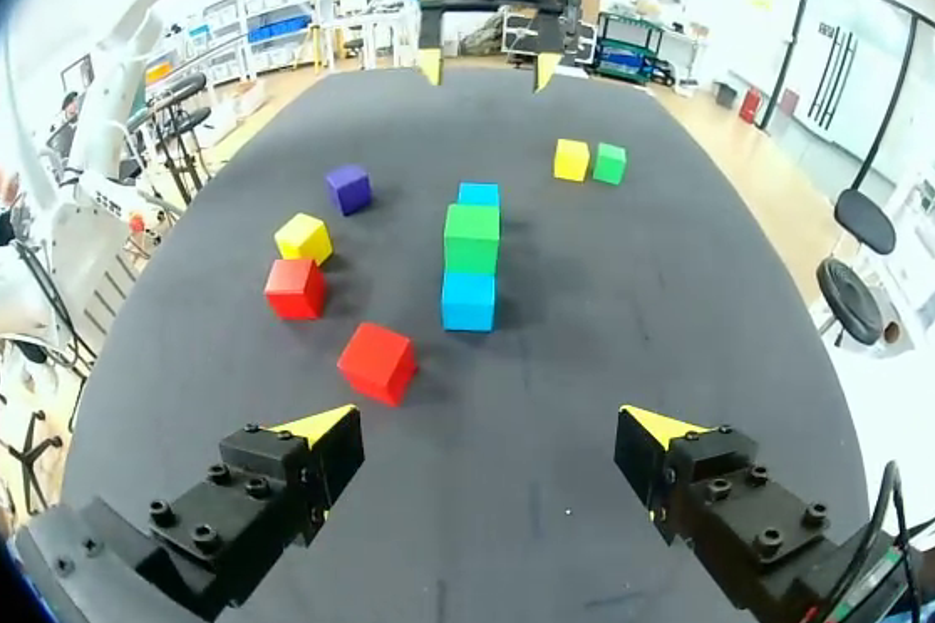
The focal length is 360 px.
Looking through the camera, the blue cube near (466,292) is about 20.2 cm away.
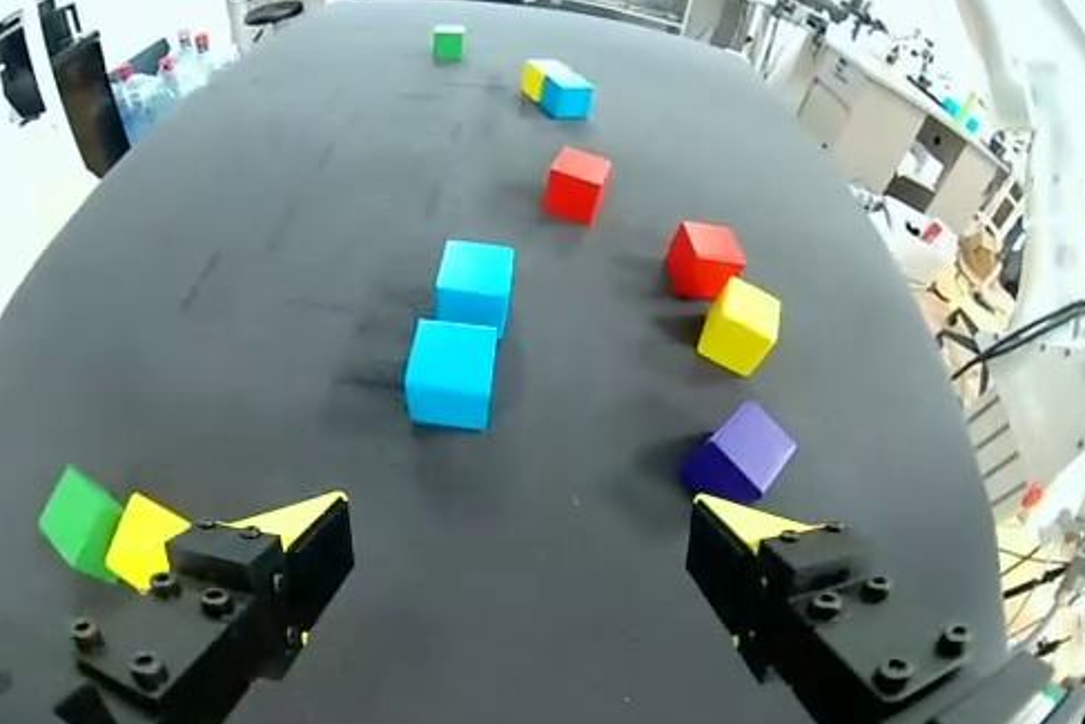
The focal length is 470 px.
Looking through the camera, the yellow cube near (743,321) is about 19.6 cm away.
